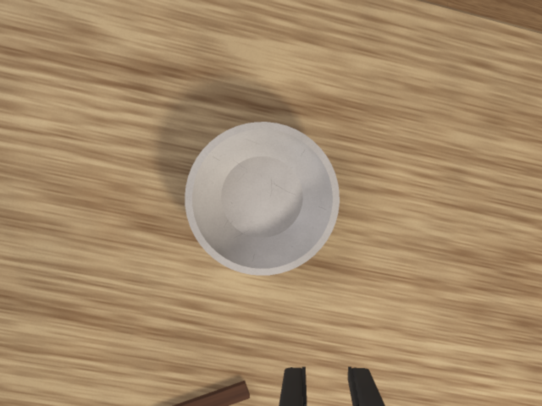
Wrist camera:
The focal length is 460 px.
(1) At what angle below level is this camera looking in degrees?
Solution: 84
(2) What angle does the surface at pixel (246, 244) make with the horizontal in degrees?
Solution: 42
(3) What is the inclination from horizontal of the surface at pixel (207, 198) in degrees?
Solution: 45
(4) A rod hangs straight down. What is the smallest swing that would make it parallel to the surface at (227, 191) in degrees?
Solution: 90
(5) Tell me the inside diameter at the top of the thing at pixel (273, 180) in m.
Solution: 0.08
